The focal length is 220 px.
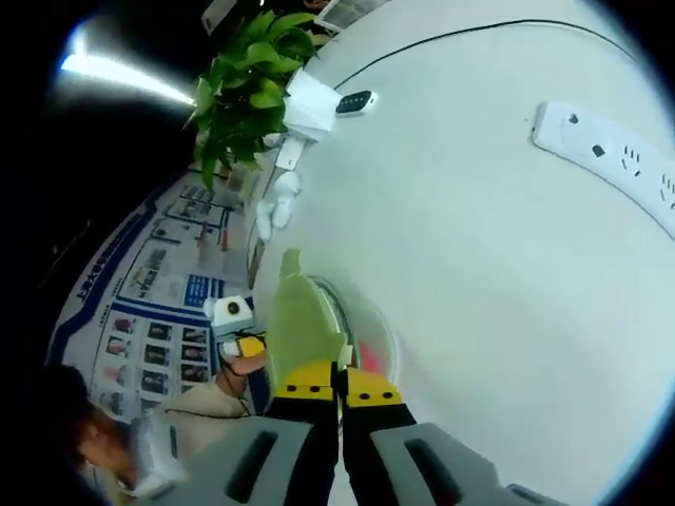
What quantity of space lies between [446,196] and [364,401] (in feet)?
0.578

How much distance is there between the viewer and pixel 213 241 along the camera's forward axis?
2798mm

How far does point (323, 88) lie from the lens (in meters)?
0.361

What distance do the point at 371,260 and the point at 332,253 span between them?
0.276 feet

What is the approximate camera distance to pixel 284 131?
1.149ft

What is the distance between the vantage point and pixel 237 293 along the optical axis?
222.1cm

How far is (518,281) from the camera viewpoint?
0.399 ft

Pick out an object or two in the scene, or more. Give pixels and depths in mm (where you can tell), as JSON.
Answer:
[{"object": "green lid", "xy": [301, 316]}, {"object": "white tabletop", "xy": [496, 273], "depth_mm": 137}, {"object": "round clear food storage container", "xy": [371, 316]}]

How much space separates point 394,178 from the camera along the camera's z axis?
24.1 cm

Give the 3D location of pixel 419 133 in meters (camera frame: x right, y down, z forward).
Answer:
(0.080, -0.145, 0.219)

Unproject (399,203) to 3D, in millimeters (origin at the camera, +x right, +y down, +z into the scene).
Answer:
(53, -59, 230)

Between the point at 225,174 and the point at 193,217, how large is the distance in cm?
269.1

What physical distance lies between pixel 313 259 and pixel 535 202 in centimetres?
31.3

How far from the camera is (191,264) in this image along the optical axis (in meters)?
2.183

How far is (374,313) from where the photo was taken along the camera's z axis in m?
0.227

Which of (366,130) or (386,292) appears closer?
(386,292)

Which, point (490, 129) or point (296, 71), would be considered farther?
point (296, 71)

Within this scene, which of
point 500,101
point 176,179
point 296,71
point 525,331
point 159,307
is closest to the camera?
point 525,331
